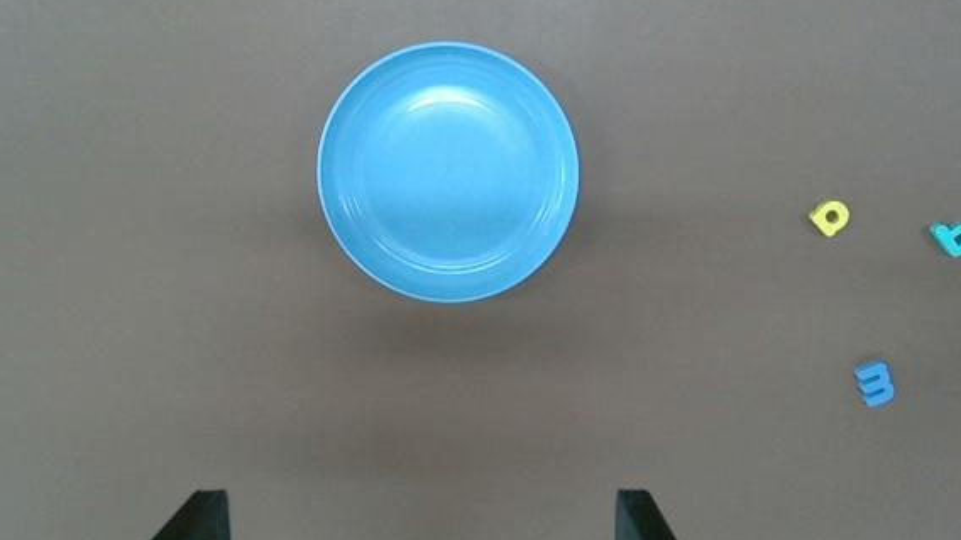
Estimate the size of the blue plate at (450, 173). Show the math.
Real size ≈ 19.5 cm
Edge pixels: (448, 43), (448, 302)
Size in the image = 302 − 43 = 259 px
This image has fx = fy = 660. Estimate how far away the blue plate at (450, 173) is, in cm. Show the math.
Distance = focal length × real size ÷ size in the image = 660 × 19.5 ÷ 259 = 49.7 cm
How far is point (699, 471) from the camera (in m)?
0.579
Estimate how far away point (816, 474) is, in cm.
57.8
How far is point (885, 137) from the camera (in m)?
0.502
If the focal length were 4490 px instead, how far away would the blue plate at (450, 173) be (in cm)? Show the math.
Distance = focal length × real size ÷ size in the image = 4490 × 19.5 ÷ 259 = 338.1 cm
